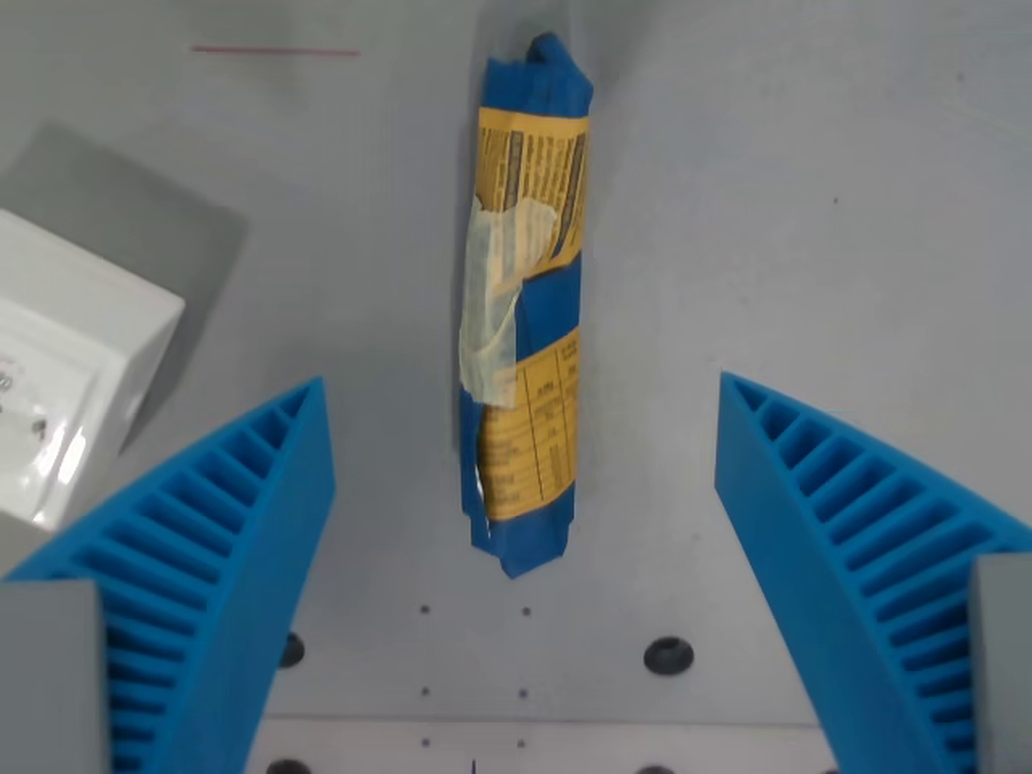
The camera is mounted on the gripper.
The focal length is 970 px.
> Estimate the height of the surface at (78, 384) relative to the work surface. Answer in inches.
2.0
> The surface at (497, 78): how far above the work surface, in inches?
0.9
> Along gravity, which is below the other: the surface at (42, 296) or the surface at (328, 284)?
surface at (328, 284)
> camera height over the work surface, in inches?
11.2
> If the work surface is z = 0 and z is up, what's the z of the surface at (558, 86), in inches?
1.3
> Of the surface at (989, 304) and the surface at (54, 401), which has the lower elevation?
surface at (989, 304)
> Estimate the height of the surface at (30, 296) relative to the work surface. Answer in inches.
1.5
